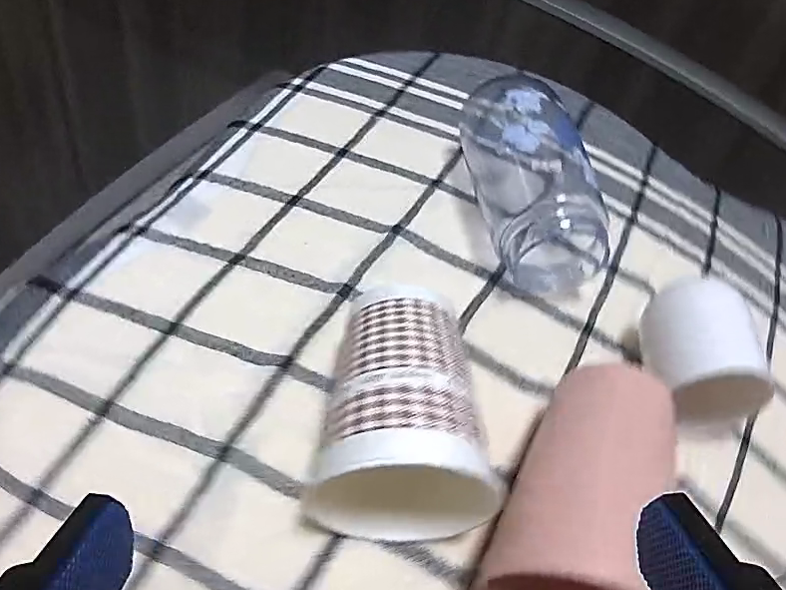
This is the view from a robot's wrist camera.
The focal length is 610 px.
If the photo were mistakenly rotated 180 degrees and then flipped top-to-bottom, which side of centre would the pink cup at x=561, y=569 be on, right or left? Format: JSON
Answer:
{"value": "left"}
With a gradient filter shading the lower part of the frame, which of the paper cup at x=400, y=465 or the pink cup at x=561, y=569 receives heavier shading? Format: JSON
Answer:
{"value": "the pink cup"}
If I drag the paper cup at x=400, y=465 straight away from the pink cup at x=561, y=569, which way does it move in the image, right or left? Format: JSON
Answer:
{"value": "left"}
